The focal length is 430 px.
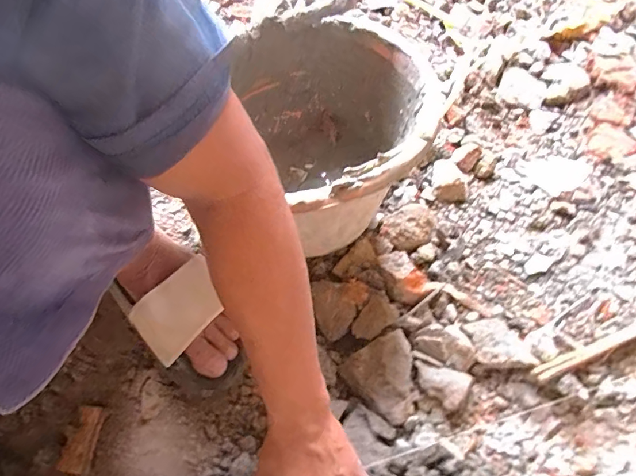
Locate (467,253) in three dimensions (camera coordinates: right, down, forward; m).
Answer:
(0.204, 0.021, 0.586)

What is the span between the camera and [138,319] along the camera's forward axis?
0.49 meters

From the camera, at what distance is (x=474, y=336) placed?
51.4 cm

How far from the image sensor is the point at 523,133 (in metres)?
0.70

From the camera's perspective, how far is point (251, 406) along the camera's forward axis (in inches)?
19.22

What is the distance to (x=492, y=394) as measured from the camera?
49.9cm

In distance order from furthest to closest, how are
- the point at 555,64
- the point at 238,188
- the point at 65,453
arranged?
1. the point at 555,64
2. the point at 65,453
3. the point at 238,188

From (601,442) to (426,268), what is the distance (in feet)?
0.89

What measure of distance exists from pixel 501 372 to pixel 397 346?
12.8 centimetres

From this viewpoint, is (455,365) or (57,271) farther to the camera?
(455,365)

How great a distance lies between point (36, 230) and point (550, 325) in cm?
53.5

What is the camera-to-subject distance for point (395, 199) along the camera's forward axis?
25.03 inches

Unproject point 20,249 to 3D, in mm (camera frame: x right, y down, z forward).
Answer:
(-123, 5, 177)

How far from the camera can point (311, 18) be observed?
0.48m

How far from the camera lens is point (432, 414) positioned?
485mm

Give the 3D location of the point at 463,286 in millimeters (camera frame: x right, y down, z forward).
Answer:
(192, 63, 566)

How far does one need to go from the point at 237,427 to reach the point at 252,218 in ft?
1.00

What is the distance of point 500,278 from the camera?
0.57 metres

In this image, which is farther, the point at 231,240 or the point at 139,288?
the point at 139,288

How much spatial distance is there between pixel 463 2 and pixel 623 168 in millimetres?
423

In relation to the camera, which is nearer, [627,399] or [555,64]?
[627,399]

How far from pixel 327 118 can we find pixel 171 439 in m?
0.44

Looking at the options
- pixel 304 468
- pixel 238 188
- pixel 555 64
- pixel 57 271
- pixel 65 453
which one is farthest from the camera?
pixel 555 64
